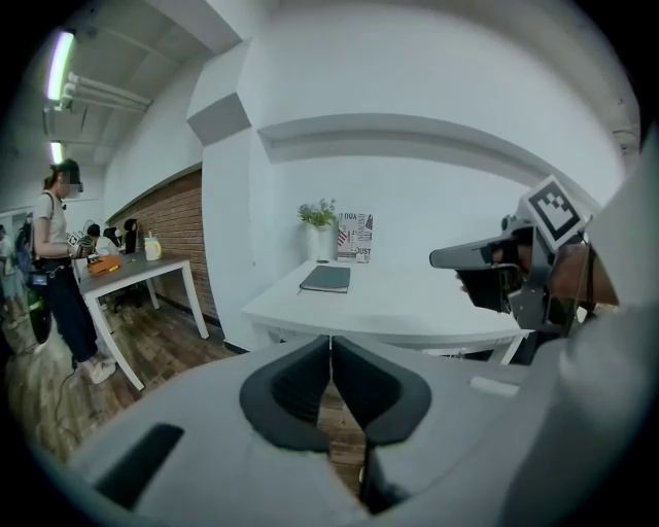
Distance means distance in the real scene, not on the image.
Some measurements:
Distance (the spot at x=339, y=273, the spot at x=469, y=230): 79.6 centimetres.
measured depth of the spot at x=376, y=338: 29.8 centimetres.
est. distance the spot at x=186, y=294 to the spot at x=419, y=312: 203.8 centimetres.
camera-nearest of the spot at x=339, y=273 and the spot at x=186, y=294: The spot at x=339, y=273.
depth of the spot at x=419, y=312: 35.8 centimetres.
